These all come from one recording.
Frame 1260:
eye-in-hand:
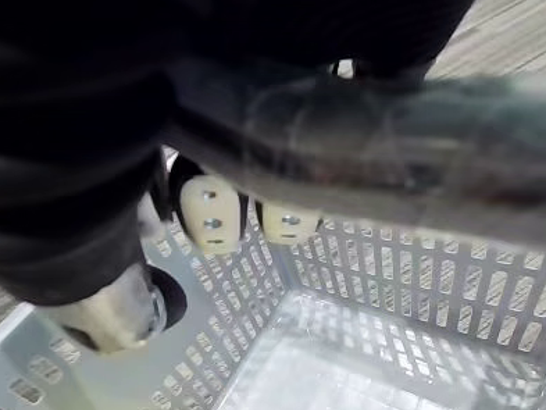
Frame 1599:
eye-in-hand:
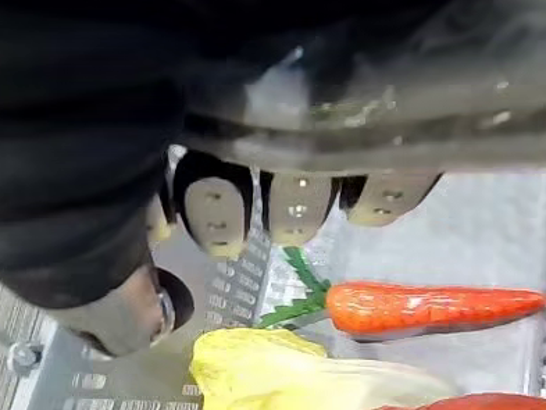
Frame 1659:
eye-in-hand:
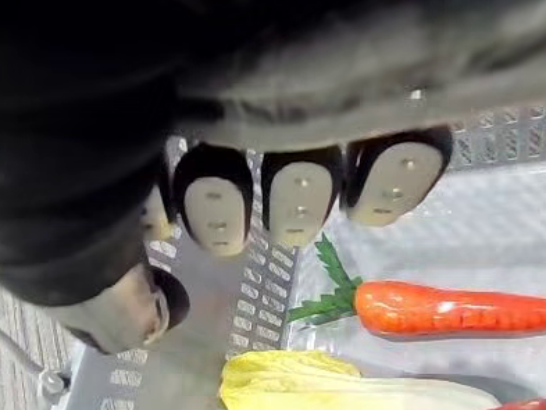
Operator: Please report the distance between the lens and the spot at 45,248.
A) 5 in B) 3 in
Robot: B
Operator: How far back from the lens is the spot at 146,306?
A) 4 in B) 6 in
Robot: A
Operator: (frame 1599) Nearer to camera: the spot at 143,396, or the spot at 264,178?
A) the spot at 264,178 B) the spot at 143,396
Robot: A
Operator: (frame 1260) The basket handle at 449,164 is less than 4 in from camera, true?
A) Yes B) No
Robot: A
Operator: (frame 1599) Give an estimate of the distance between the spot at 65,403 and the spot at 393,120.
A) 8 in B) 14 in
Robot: A
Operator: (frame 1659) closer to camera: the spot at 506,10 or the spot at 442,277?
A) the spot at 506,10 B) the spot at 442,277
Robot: A
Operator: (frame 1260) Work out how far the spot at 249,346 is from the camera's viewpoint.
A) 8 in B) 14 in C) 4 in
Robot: B
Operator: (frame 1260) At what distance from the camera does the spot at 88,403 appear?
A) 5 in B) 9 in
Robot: B
